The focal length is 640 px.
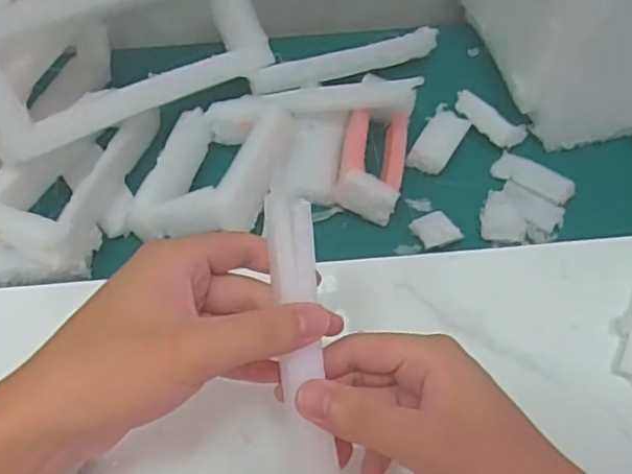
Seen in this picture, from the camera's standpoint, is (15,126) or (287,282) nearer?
(287,282)

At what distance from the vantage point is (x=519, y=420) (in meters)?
0.28

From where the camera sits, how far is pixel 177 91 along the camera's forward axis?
500 mm

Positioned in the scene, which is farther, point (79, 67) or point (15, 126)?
point (79, 67)

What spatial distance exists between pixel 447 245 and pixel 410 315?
0.239 ft

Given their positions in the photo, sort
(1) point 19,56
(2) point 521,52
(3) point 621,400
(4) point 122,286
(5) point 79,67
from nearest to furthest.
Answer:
(4) point 122,286, (3) point 621,400, (1) point 19,56, (2) point 521,52, (5) point 79,67

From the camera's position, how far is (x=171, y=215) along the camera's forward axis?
435mm

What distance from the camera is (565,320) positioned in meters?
0.42

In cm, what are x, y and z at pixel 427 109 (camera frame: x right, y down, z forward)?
(9.5, -10.9, 54.5)

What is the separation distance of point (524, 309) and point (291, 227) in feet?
0.69

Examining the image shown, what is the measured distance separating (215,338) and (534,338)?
9.55 inches

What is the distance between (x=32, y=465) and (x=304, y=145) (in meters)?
0.32

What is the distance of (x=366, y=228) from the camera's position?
1.556ft

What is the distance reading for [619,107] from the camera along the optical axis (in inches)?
19.62

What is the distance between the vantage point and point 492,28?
550mm

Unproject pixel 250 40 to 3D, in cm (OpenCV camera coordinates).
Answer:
(-5.6, -16.9, 54.9)

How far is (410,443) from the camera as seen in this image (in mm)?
265

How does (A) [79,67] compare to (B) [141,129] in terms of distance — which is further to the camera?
(A) [79,67]

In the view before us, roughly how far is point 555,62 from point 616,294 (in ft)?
0.57

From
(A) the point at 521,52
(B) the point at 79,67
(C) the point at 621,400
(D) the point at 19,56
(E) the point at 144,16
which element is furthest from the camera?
(E) the point at 144,16

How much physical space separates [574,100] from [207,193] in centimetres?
28.5

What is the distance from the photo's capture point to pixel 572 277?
0.44m

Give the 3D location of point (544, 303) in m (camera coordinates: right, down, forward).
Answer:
(0.152, 0.044, 0.427)
